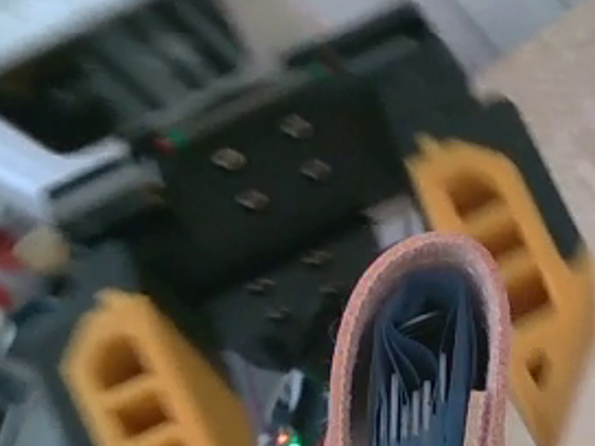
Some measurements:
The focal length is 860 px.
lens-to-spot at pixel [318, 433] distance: 561 mm
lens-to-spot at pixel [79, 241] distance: 200 mm
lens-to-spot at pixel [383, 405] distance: 80 mm
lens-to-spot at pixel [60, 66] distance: 152 mm
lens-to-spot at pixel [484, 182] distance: 174 mm
